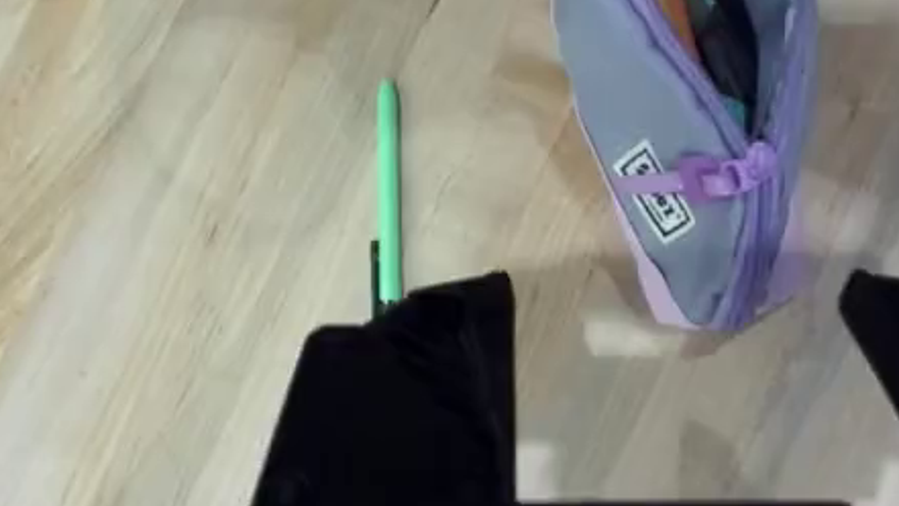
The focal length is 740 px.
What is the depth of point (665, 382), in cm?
34.1
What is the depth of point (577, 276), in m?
0.355
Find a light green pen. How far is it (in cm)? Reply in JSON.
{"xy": [386, 100], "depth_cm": 37.9}
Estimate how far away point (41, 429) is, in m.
0.395
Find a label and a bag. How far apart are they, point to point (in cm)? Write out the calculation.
Label: pixel (667, 213), depth ~ 29.1 cm
Bag: pixel (708, 162), depth ~ 26.7 cm
Difference across the image ~ 2.0 cm
Depth difference = 29.1 - 26.7 = 2.4 cm
Distance = sqrt(difference across the image**2 + depth difference**2) = sqrt(2.0**2 + 2.4**2) = 3.1 cm
